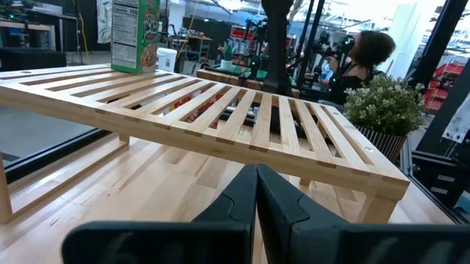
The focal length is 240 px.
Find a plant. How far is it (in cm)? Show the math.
Pixel: (384, 105)
Edge pixels: (383, 133), (385, 77)
Apparent size = √((385 − 383)² + (133 − 77)²) = 56 px
Real size ≈ 13.2 cm
Distance = focal length × real size ÷ apparent size = 240 × 13.2 ÷ 56 = 56.6 cm
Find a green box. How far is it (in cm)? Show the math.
Pixel: (134, 26)
Edge pixels: (113, 35), (157, 37)
Apparent size = √((157 − 113)² + (37 − 35)²) = 44 px
Real size ≈ 6.2 cm
Distance = focal length × real size ÷ apparent size = 240 × 6.2 ÷ 44 = 33.8 cm
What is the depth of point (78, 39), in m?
3.834
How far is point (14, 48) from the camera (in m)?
2.576
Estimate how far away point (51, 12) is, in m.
3.384
